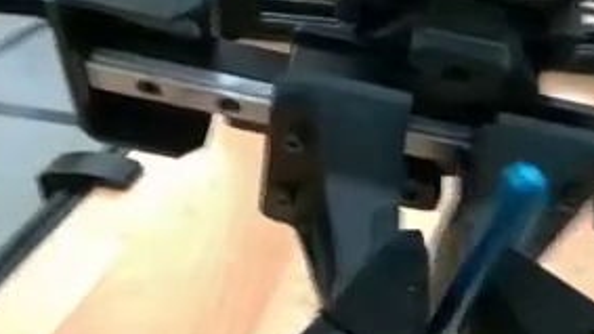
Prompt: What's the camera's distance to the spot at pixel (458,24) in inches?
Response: Maybe 5.9 inches.

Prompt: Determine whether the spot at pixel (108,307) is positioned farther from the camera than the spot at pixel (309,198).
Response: yes

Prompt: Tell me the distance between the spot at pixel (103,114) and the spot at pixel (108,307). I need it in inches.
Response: They're about 7.6 inches apart.

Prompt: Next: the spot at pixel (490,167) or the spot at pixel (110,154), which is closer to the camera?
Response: It looks like the spot at pixel (490,167) is nearer.

